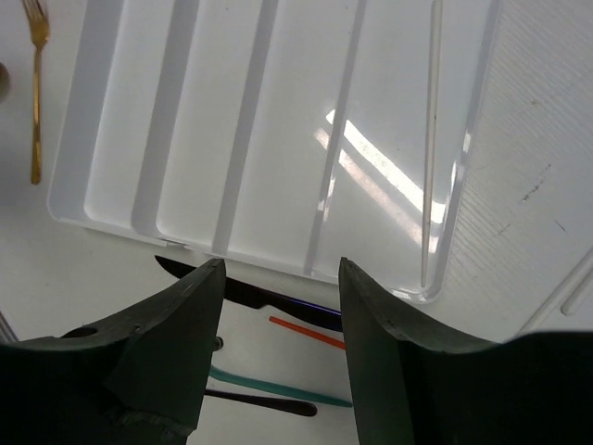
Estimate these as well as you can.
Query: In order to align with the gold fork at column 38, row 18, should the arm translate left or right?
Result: Left.
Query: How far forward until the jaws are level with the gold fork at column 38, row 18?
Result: 34.8 centimetres.
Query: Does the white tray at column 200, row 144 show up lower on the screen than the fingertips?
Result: No.
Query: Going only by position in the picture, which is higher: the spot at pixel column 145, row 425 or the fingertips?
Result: The fingertips.
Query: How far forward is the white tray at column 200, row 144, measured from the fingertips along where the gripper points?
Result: 19.5 centimetres.
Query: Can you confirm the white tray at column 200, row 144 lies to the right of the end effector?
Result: No.
